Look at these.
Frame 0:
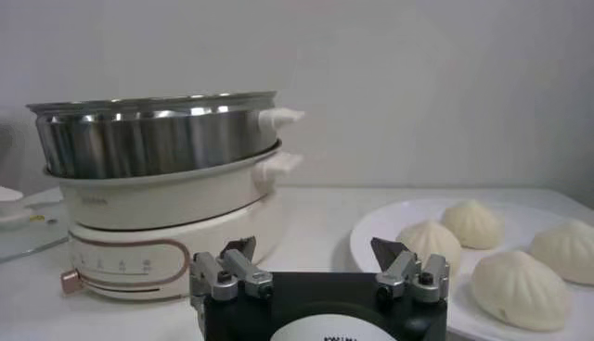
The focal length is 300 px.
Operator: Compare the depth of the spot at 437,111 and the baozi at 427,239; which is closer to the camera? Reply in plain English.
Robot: Should be the baozi at 427,239.
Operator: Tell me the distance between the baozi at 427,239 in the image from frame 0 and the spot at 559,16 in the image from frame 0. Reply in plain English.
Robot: My estimate is 19.4 inches.
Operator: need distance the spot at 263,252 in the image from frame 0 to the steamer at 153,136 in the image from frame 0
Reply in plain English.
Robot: I'd say 7.8 inches.
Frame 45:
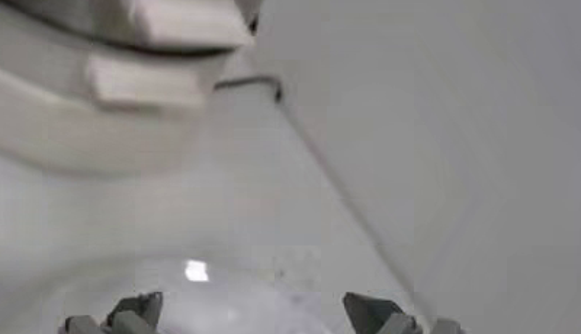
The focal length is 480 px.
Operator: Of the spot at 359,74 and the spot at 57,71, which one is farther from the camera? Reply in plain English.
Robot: The farther one is the spot at 359,74.
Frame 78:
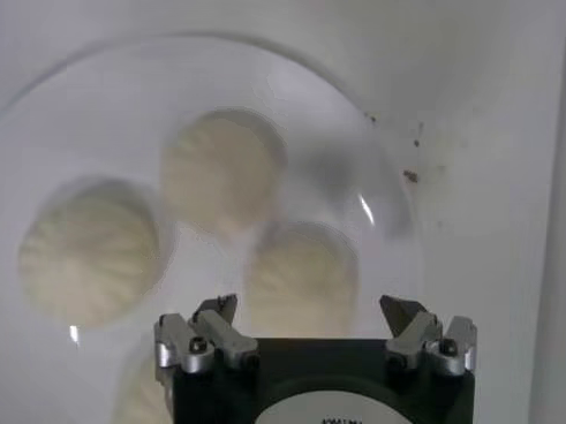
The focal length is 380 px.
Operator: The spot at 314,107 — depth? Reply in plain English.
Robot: Estimated at 11.1 inches.
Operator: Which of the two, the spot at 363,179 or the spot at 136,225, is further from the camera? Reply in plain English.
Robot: The spot at 363,179 sits farther back.
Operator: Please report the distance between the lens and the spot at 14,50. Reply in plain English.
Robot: Estimated at 10.2 inches.
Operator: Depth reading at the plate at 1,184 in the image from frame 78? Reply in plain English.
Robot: About 9.2 inches.
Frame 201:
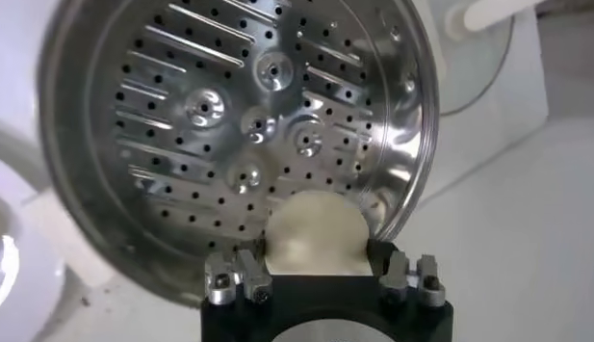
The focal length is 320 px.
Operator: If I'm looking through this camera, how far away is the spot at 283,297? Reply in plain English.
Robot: I'd estimate 5.9 inches.
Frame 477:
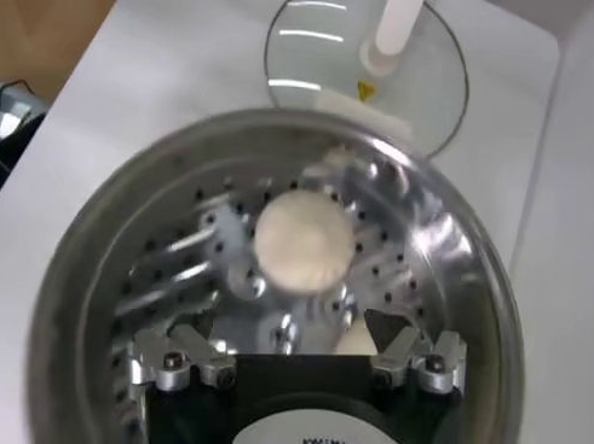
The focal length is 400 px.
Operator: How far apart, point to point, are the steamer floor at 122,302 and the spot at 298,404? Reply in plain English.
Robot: 7.8 inches or so.
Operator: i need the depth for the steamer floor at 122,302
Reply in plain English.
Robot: 11.1 inches or so.
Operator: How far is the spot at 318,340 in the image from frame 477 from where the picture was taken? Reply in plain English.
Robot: Approximately 12.2 inches.
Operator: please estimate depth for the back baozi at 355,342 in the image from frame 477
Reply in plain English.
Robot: Its depth is about 11.5 inches.
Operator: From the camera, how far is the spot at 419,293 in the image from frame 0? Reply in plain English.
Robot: The spot at 419,293 in the image from frame 0 sits about 5.7 inches away.
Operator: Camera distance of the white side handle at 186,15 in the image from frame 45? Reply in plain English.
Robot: The white side handle at 186,15 in the image from frame 45 sits about 12.5 inches away.
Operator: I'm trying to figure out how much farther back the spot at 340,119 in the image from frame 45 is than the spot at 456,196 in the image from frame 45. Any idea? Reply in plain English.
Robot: The gap is 4.8 inches.
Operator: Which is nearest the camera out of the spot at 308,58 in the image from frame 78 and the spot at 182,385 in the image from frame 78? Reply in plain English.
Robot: Looks like the spot at 182,385 in the image from frame 78.
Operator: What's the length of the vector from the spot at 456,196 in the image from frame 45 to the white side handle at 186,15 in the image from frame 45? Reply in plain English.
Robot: The distance is about 12.5 inches.
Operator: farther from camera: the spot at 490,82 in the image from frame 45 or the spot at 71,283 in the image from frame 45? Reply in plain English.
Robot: I'd go with the spot at 490,82 in the image from frame 45.
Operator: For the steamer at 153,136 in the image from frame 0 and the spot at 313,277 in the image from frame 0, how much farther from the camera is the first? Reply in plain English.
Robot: Estimated 4.8 inches.
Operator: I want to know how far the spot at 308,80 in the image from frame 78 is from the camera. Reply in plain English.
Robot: Depth: 10.9 inches.
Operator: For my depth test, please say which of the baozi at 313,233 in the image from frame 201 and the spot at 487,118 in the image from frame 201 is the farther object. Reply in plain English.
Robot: Probably the spot at 487,118 in the image from frame 201.
